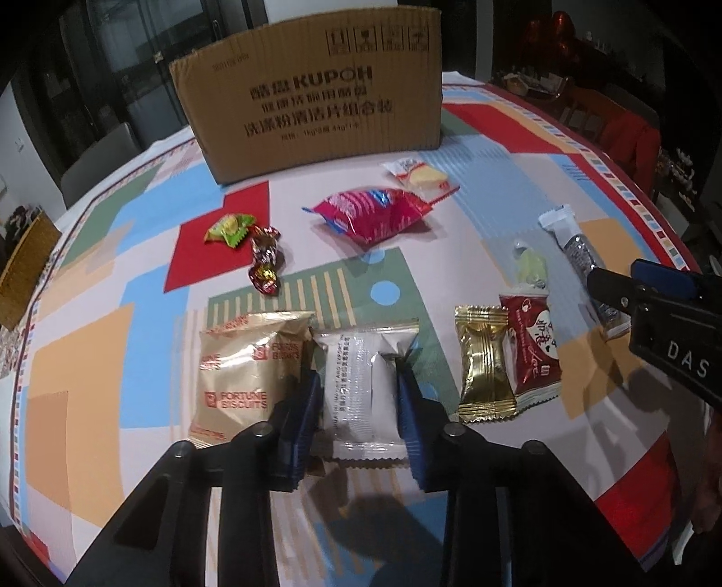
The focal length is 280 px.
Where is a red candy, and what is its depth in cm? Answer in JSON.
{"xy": [369, 215], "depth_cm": 15.9}
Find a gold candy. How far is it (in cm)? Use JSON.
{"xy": [487, 398], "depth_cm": 11.4}
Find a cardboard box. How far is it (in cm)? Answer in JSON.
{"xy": [284, 94], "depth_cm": 17.6}
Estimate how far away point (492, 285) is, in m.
0.153
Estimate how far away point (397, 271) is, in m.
0.165
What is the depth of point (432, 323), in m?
0.145
